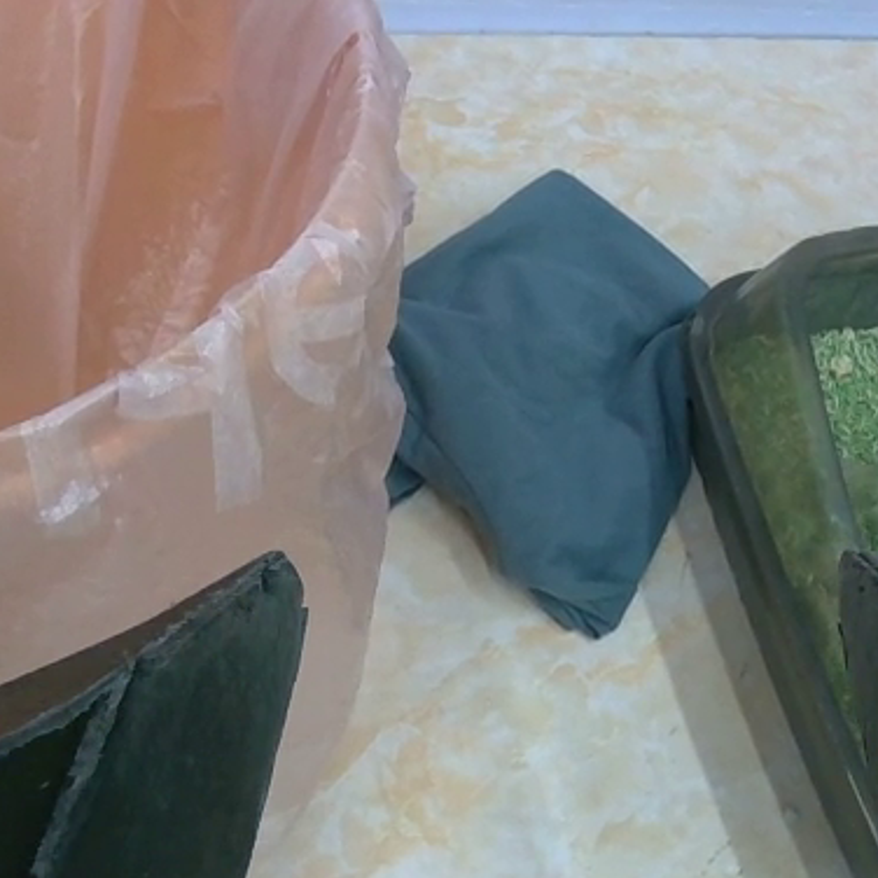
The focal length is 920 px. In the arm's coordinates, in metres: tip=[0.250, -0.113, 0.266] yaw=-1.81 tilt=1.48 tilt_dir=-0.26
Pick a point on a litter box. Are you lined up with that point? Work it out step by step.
Litter box: pixel (741, 365)
Where the gripper would land if lowered vertically: (439, 868)
Gap right in the image ≈ 0.111 m
Gap up in the image ≈ 0.202 m
Image right, in the arm's axes = (cos(yaw), sin(yaw)) = (cos(-1.81), sin(-1.81)) = (-0.237, -0.972)
Image up, in the arm's axes = (-sin(yaw), cos(yaw)) = (0.972, -0.237)
Move = gap right * image right + gap up * image up = 0.111 * (-0.237, -0.972) + 0.202 * (0.972, -0.237) = (0.170, -0.156) m
New position = tip + move = (0.250, -0.113) + (0.170, -0.156) = (0.420, -0.269) m
Distance to move = sqrt(0.170^2 + (-0.156)^2) = 0.231 m
Lined up (within 0.02 m)? 0.231 >= 0.02, so no
